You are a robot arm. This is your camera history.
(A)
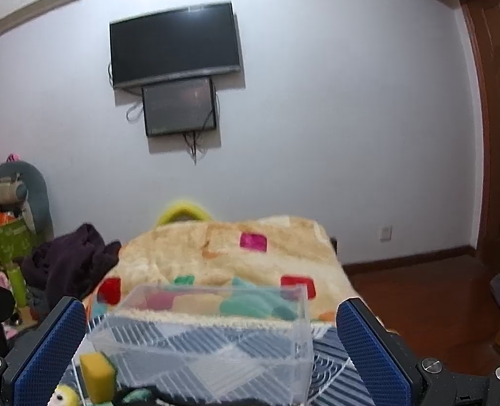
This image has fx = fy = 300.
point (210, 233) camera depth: 0.95 m.
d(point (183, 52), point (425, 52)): 1.57 m.
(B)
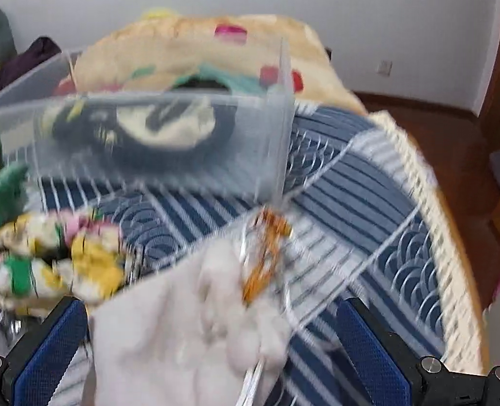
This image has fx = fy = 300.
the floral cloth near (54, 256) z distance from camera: 0.13 m.
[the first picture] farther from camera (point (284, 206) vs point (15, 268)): Point (284, 206).
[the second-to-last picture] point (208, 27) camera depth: 1.43 m.
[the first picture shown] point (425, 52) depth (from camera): 1.59 m.
